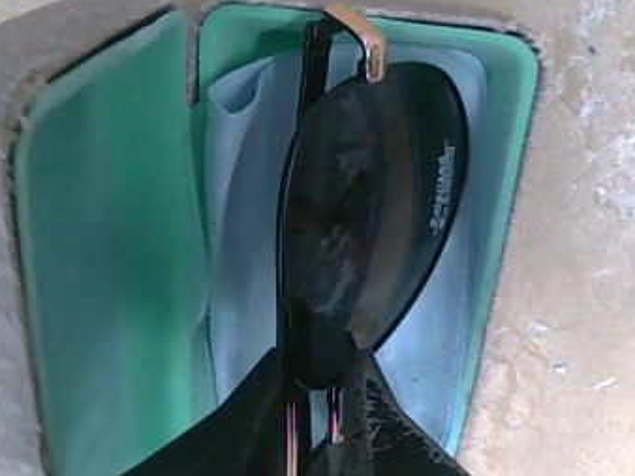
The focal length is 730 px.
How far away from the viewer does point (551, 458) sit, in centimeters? Its depth is about 19.6 cm.
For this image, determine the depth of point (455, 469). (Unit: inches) 3.4 in from the camera.
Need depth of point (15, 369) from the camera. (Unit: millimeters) Depth: 88 mm.
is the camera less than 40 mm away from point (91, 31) no
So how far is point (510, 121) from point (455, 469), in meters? 0.083 m or so.
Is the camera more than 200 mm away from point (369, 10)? no
